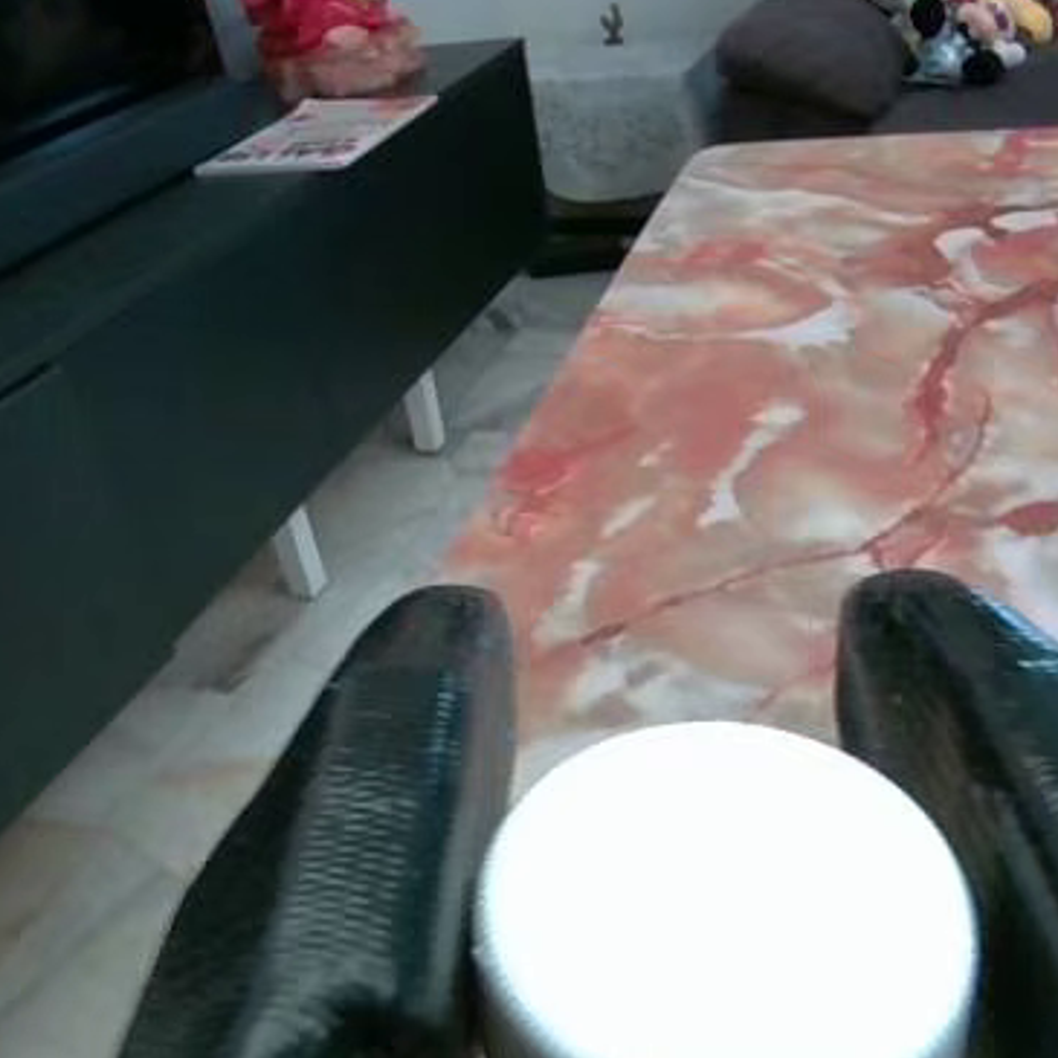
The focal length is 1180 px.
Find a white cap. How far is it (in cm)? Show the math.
Location: (723, 955)
Endpoints: (479, 976), (975, 976)
Apparent span = 975 - 479 = 496 px
Physical span ≈ 2.6 cm
Depth = focal length × physical span / apparent span = 1180 × 2.6 / 496 = 6.2 cm
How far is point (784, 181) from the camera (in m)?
0.599
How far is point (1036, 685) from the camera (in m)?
0.073
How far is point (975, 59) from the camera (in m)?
1.545
